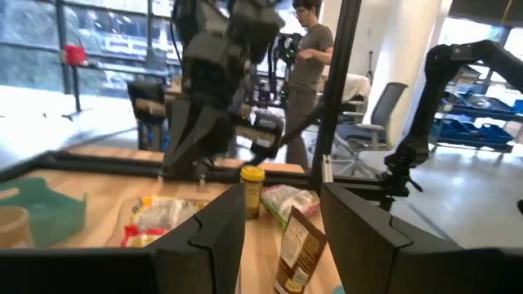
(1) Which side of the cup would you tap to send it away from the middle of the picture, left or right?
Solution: Right
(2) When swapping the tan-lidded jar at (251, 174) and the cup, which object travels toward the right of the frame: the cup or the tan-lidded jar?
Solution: The cup
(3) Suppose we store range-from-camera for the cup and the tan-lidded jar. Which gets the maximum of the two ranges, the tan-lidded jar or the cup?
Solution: The tan-lidded jar
